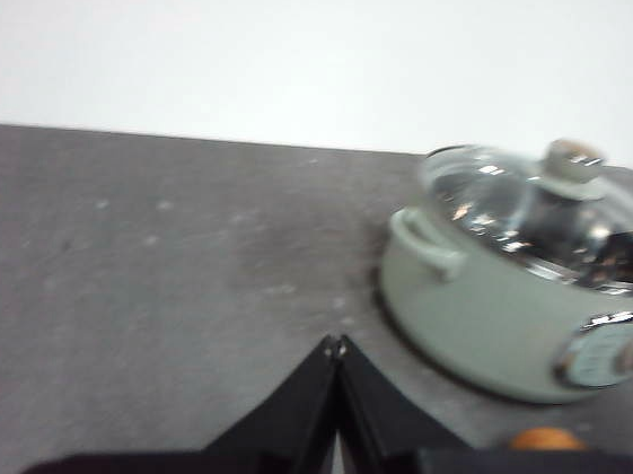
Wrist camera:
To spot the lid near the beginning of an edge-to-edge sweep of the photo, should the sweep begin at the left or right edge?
right
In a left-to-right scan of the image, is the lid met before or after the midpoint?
after
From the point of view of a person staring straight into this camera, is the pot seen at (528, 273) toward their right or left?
left
